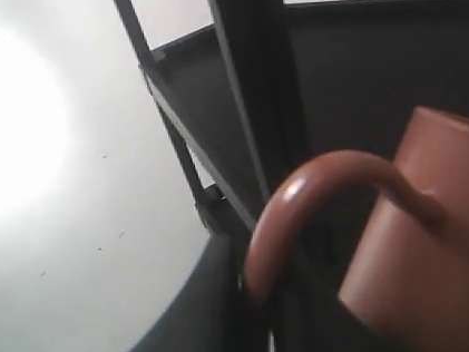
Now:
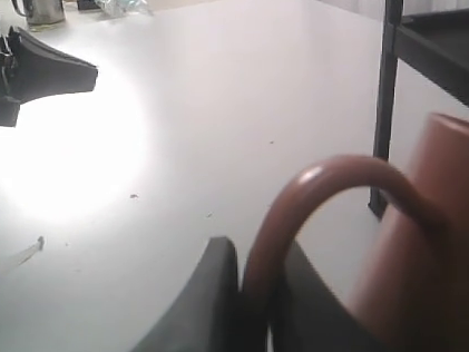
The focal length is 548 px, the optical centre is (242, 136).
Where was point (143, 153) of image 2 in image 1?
out of view
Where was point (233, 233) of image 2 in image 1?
[66, 288]
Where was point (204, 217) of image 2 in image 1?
[37, 277]
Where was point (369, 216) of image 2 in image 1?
[197, 228]
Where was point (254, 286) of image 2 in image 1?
on the gripper
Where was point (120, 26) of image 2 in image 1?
out of view
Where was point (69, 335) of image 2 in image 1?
out of view
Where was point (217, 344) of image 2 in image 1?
on the gripper
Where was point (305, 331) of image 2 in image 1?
on the gripper
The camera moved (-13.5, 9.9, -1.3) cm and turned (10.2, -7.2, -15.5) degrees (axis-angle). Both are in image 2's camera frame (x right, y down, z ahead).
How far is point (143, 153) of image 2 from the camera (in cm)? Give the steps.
Match in image 1: out of view, so can't triangulate
Estimated depth ≈ 65.7 cm
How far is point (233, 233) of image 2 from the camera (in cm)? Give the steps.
Match in image 1: (66, 288)
Lens distortion: small
Corrected for the turn = (66, 288) rotated by (-10.2, 7.2, 15.5) degrees = (83, 344)
Disparity in x = 83 − 233 = -150 px
Pixels from centre = 83 − 242 = -159 px
Depth = (focal length × move right − pixels from centre × move ahead) / disparity = (548 × (-13.5) − (-159) × (-1.3)) / (-150) = (-7398 − 206.7) / (-150) = -7604.7 / (-150) = 50.7 cm
